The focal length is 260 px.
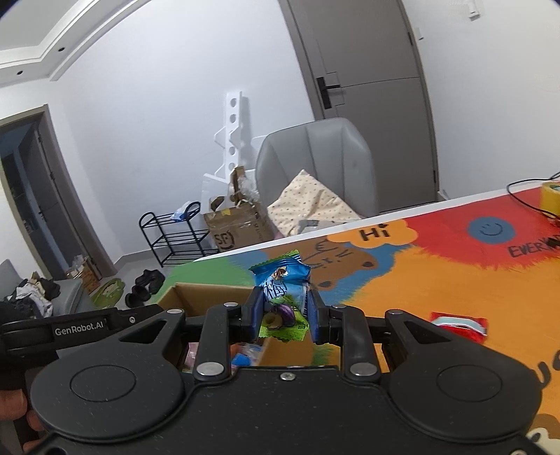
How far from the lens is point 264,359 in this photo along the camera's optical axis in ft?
0.55

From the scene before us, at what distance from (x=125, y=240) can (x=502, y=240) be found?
2907 millimetres

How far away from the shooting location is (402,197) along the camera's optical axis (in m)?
1.92

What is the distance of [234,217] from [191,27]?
151.0 centimetres

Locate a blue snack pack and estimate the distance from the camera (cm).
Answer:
(282, 280), 13.8 cm

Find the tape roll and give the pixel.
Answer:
(550, 196)

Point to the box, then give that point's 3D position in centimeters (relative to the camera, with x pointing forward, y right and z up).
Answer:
(196, 298), at (27.6, -10.2, -7.5)

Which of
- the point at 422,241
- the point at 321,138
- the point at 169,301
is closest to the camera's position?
the point at 169,301

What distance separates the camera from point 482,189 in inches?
44.62

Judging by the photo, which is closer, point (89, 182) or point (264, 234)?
point (264, 234)

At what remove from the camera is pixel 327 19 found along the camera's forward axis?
1337 mm

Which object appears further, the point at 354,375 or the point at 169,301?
the point at 169,301

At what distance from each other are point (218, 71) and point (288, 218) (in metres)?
1.35

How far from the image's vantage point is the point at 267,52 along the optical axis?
1.50m

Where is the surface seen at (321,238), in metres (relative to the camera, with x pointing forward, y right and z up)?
(0.490, 0.063, -0.014)

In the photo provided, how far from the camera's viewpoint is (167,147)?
1.87 meters

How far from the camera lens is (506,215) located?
14.13 inches

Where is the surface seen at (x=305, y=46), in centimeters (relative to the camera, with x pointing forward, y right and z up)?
(145.5, 12.5, 125.5)

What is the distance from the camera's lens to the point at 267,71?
5.142 ft

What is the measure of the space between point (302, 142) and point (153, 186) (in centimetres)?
159.1
